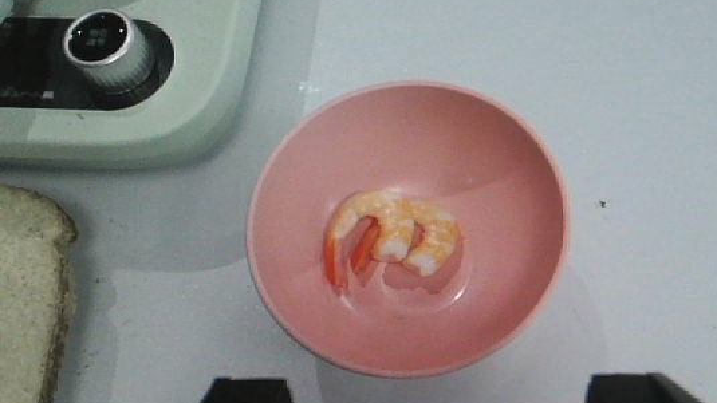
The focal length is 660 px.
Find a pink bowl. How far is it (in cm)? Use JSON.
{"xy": [438, 142], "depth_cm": 31.8}
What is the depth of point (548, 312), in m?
0.318
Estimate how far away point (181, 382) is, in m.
0.315
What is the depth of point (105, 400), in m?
0.315
